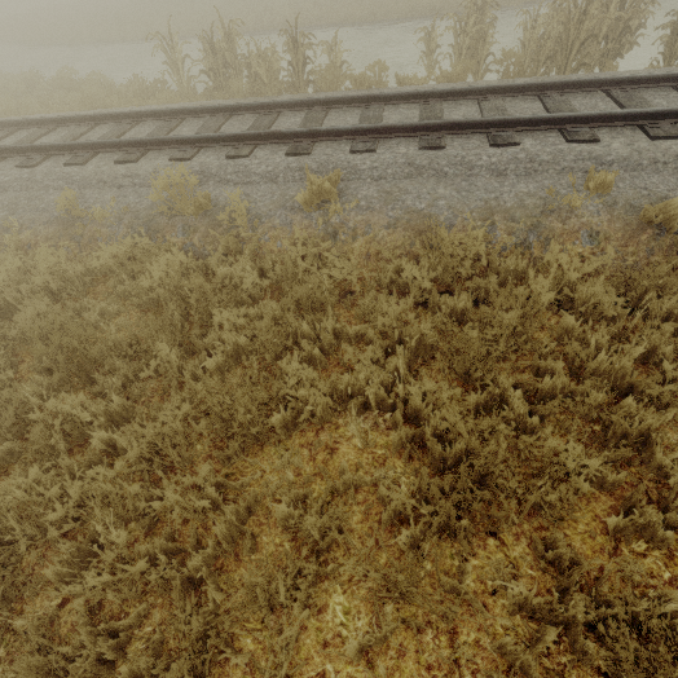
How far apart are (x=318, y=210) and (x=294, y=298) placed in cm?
168

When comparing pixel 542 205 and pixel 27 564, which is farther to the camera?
pixel 542 205

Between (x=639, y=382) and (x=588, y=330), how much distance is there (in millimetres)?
605

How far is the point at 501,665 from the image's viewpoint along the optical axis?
2.53 m

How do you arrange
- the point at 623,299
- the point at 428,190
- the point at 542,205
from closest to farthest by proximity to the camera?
1. the point at 623,299
2. the point at 542,205
3. the point at 428,190

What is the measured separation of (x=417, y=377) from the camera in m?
4.00

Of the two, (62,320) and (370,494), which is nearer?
(370,494)

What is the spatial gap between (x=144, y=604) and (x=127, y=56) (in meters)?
22.8

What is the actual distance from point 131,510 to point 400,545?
1998mm

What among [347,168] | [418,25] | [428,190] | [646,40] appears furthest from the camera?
[418,25]

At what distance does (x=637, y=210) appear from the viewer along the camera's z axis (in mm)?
4704

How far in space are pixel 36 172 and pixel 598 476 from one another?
8837 millimetres

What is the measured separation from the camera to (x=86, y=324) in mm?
4759

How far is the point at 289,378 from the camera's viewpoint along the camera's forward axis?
152 inches

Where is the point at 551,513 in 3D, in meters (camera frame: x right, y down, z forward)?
(1.41, 1.15, 2.85)

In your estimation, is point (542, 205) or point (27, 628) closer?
point (27, 628)

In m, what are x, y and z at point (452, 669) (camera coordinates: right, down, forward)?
(0.65, 1.92, 2.54)

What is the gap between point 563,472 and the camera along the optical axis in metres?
2.95

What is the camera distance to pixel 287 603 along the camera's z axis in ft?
8.42

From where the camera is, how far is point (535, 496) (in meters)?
2.72

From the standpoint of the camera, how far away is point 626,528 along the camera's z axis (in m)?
2.87

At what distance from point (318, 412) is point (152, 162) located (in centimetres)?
565

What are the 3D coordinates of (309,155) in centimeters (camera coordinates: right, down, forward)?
(-45, -279, 615)
